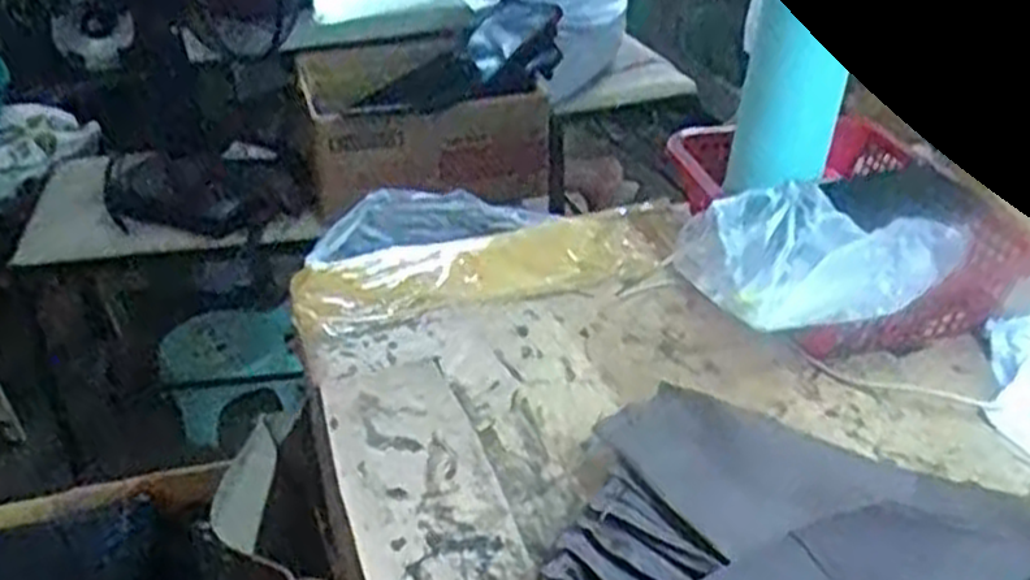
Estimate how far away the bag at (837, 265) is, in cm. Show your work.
Edge pixels: (676, 269), (965, 234)
True size ~ 18.7 cm
Apparent size = sqrt((965 - 676)**2 + (269 - 234)**2) = 291 px
Focal length ~ 1010 px
Distance = focal length * true size / apparent size = 1010 * 18.7 / 291 = 64.9 cm
